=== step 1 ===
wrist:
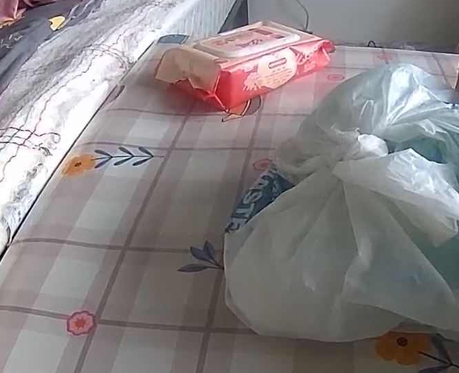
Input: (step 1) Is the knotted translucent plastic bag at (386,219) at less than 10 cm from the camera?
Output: no
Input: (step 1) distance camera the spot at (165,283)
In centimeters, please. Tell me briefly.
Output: Approximately 35.8 cm.
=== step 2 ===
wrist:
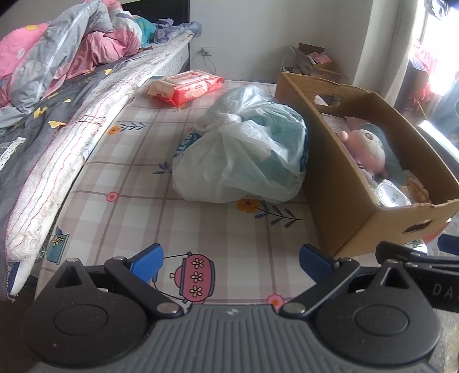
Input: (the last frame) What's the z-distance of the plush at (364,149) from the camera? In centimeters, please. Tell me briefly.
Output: It's roughly 32.2 cm from the lens.
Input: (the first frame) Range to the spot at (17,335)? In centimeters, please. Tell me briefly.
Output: Close to 32.4 cm.
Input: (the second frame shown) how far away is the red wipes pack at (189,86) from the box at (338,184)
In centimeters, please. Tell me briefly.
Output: I'd say 43.9 cm.
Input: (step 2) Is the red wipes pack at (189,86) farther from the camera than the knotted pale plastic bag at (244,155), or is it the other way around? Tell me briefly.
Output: The red wipes pack is the more distant one.
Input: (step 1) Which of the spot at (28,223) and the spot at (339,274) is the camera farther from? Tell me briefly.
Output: The more distant is the spot at (28,223).
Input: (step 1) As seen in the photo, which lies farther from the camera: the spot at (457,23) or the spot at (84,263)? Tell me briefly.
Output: The spot at (457,23) is the farther one.
